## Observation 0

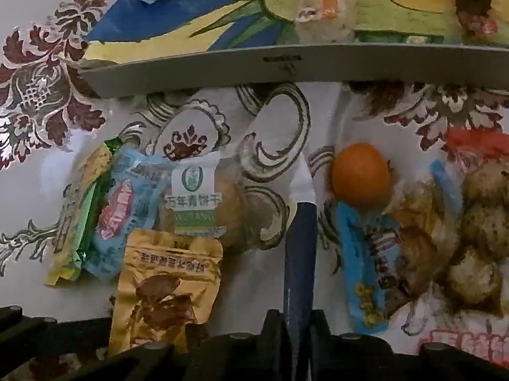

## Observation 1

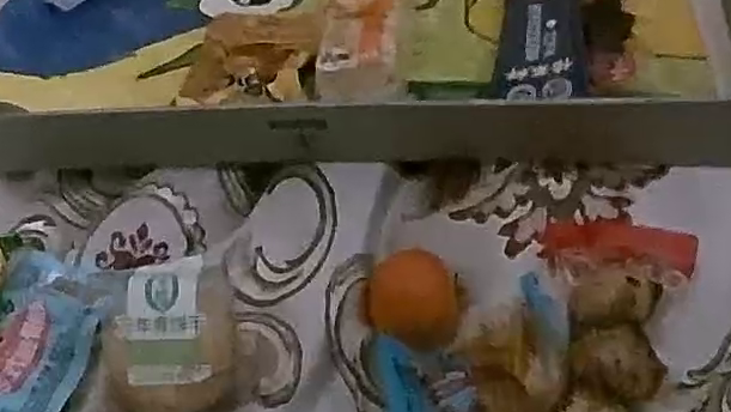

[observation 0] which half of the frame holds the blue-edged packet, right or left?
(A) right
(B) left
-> (A) right
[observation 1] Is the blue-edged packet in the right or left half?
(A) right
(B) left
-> (B) left
